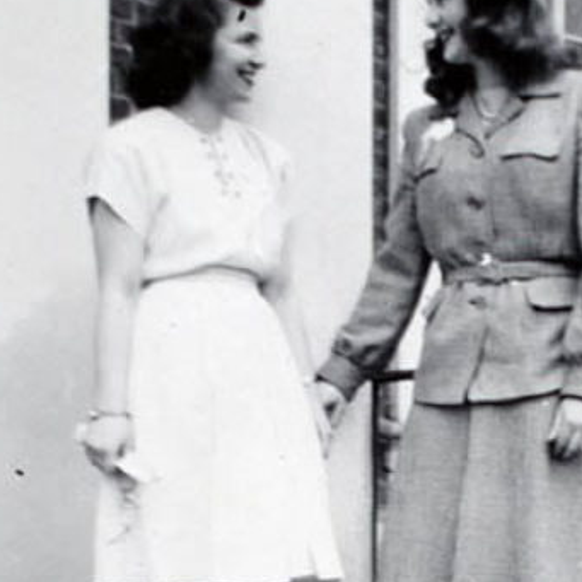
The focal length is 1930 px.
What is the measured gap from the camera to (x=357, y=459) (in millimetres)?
4160

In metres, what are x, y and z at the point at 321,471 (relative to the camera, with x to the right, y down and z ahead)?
(0.06, 0.37, 3.89)

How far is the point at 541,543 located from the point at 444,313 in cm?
50

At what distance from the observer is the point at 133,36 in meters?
3.92

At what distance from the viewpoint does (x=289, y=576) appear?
3767 mm

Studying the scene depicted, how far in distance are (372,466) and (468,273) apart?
2.16ft

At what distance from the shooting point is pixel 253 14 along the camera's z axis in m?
3.93

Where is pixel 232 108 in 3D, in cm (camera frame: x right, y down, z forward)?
(-12, -39, 414)

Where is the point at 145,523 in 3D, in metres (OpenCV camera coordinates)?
(-0.28, 0.44, 3.69)

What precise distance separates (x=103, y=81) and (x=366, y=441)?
1.36 metres

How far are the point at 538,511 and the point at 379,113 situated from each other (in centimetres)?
236

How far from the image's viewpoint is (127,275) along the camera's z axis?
3765mm

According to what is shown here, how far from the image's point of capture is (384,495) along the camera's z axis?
18.2ft

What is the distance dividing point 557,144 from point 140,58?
2.87ft

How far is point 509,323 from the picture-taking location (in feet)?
12.1

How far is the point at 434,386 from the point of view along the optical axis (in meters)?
3.78

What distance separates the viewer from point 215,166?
12.7 ft

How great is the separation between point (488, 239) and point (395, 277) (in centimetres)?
32
